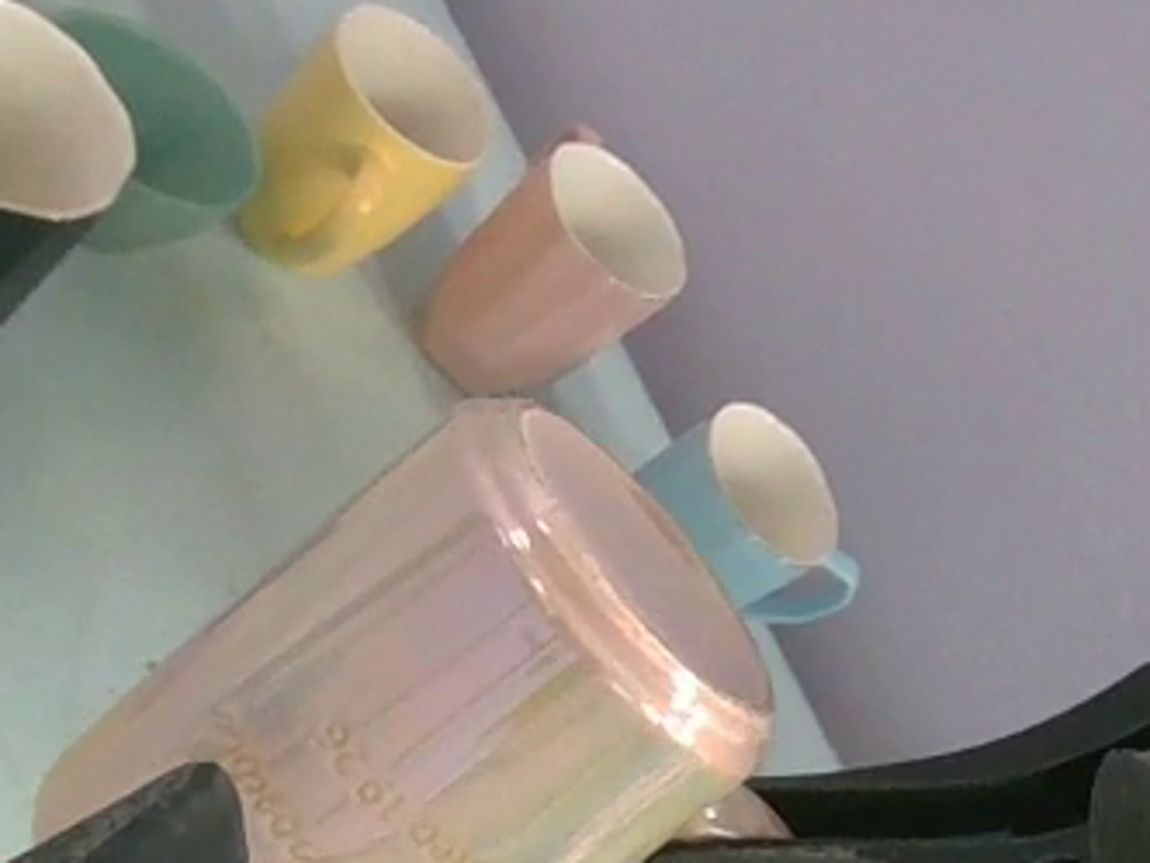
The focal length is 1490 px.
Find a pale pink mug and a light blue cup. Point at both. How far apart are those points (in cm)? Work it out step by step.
Pale pink mug: at (573, 261), depth ≈ 63.8 cm
Light blue cup: at (736, 480), depth ≈ 67.5 cm
Offset across the image ≈ 11.5 cm
Depth offset = 67.5 − 63.8 = 3.7 cm
Distance = √(offset across the image² + depth offset²) = √(11.5² + 3.7²) = 12.1 cm
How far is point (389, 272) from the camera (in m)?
0.71
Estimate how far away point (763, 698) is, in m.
0.27
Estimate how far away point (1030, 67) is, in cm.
72.5
